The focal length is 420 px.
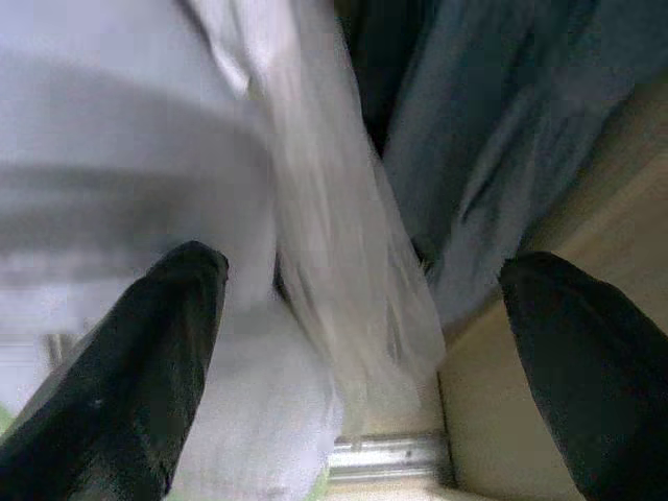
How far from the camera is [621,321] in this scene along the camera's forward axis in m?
0.07

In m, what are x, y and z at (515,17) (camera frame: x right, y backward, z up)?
(0.079, -0.184, 0.100)

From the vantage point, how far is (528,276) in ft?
0.29

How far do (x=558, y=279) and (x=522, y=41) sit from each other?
14.7 centimetres

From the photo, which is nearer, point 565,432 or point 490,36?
point 565,432

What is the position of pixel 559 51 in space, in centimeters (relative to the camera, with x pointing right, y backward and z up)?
(9.2, -17.1, 7.9)

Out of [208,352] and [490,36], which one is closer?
[208,352]

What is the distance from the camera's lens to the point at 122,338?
63 millimetres

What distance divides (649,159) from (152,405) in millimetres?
208

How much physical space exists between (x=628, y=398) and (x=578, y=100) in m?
0.16

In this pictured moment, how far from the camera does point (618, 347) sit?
0.06 meters

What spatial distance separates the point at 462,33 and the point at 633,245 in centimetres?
12.9

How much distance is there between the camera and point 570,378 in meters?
0.07

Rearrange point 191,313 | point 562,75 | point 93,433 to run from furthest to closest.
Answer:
point 562,75 > point 191,313 > point 93,433

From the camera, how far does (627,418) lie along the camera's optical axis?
6.2 centimetres

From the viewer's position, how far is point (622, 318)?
68 millimetres

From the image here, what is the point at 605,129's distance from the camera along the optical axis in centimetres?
19.4

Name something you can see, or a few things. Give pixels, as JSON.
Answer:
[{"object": "dark garment", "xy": [492, 135]}, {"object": "white shirt", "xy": [157, 157]}]
